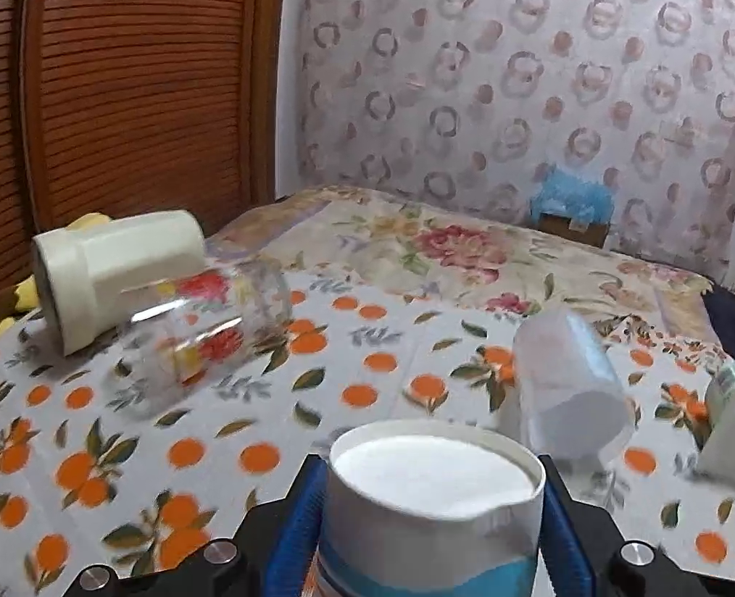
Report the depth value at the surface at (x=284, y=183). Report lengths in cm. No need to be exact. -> 238 cm
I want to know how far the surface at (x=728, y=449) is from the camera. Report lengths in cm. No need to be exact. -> 18 cm
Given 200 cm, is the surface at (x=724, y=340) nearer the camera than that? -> yes
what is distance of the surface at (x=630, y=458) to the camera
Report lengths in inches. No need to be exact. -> 8 in
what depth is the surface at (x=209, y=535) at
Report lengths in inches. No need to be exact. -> 7 in
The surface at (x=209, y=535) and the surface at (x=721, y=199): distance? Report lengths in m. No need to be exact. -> 2.19 m
